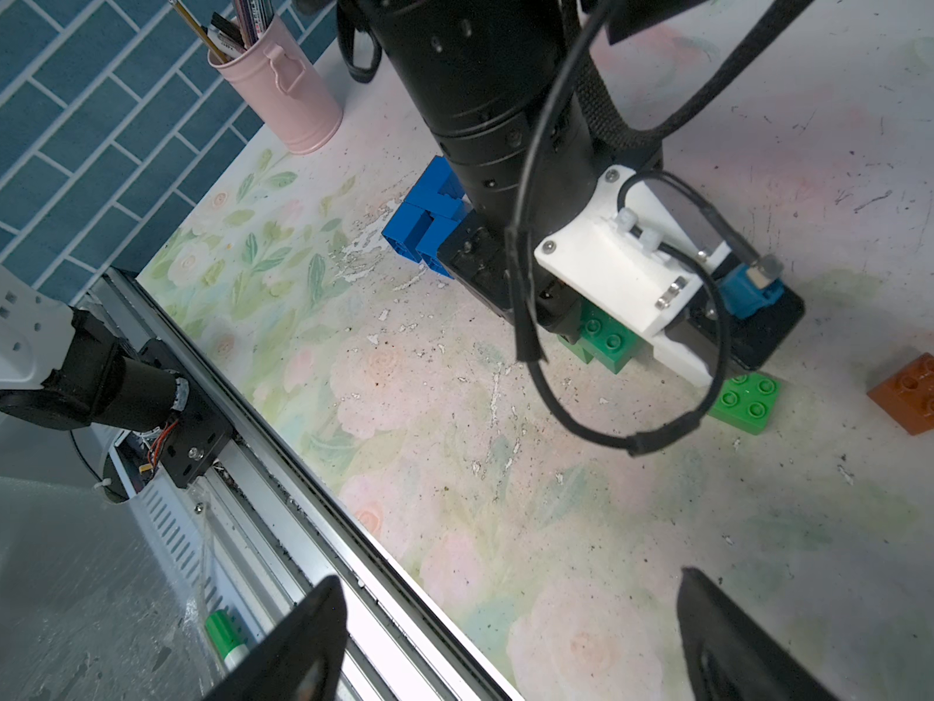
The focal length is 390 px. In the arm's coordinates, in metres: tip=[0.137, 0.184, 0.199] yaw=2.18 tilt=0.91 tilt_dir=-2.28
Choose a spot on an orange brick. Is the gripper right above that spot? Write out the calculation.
Orange brick: at (925, 392)
Spot straight below the gripper: (591, 560)
Error right in the picture ≈ 0.195 m
Error up in the picture ≈ 0.084 m
Picture right, in the arm's axes = (cos(yaw), sin(yaw)) = (cos(2.18), sin(2.18)) = (-0.572, 0.820)
Picture up, in the arm's axes = (-sin(yaw), cos(yaw)) = (-0.820, -0.572)
Move = error right × picture right + error up × picture up = 0.195 × (-0.572, 0.820) + 0.084 × (-0.820, -0.572) = (-0.180, 0.112) m
Goal = tip + move = (0.137, 0.184) + (-0.180, 0.112) = (-0.043, 0.296) m
Distance to move = √((-0.180)² + 0.112²) = 0.212 m
Lined up (within 0.02 m)? 0.212 ≥ 0.02, so no
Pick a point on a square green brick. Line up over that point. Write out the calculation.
Square green brick: at (742, 407)
Spot straight below the gripper: (591, 560)
Error right in the picture ≈ 0.103 m
Error up in the picture ≈ 0.084 m
Picture right, in the arm's axes = (cos(yaw), sin(yaw)) = (cos(2.18), sin(2.18)) = (-0.572, 0.820)
Picture up, in the arm's axes = (-sin(yaw), cos(yaw)) = (-0.820, -0.572)
Move = error right × picture right + error up × picture up = 0.103 × (-0.572, 0.820) + 0.084 × (-0.820, -0.572) = (-0.128, 0.036) m
Goal = tip + move = (0.137, 0.184) + (-0.128, 0.036) = (0.009, 0.220) m
Distance to move = √((-0.128)² + 0.036²) = 0.133 m
Lined up already (within 0.02 m)? 0.133 ≥ 0.02, so no
